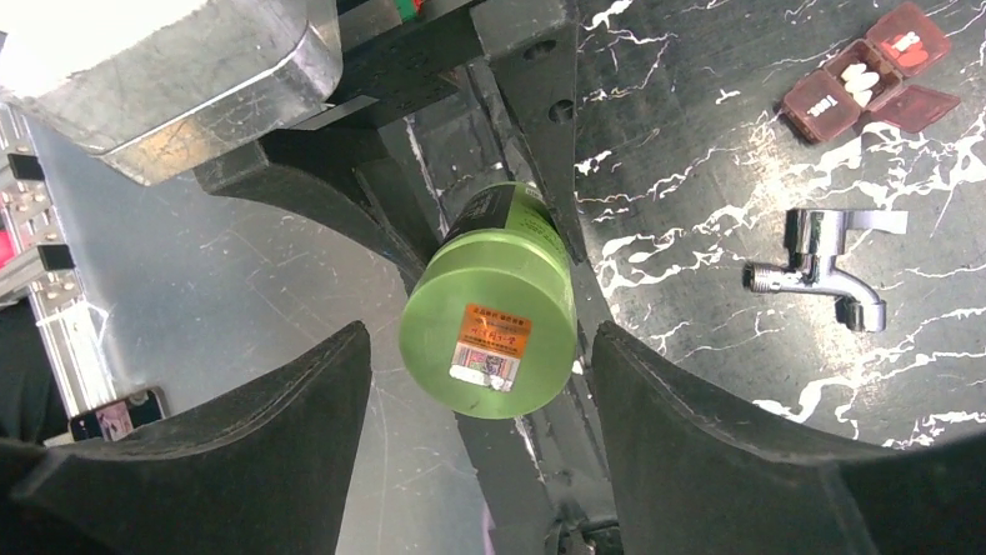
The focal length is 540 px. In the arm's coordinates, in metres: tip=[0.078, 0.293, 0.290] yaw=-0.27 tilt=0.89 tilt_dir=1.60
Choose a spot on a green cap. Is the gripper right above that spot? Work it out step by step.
Green cap: at (486, 318)
Where the gripper would land: (480, 329)
Gap right in the image: about 0.003 m
Gap up in the image: about 0.004 m
Image right, in the arm's axes = (cos(yaw), sin(yaw)) = (cos(-0.27), sin(-0.27)) = (0.964, -0.267)
Image up, in the arm's axes = (-sin(yaw), cos(yaw)) = (0.267, 0.964)
Move = gap right * image right + gap up * image up = 0.003 * (0.964, -0.267) + 0.004 * (0.267, 0.964) = (0.004, 0.003) m
Goal = tip + move = (0.078, 0.293) + (0.004, 0.003) = (0.082, 0.296) m
Length of the move = sqrt(0.004^2 + 0.003^2) = 0.005 m
Lined up (within 0.02 m)? 0.005 < 0.02, so yes
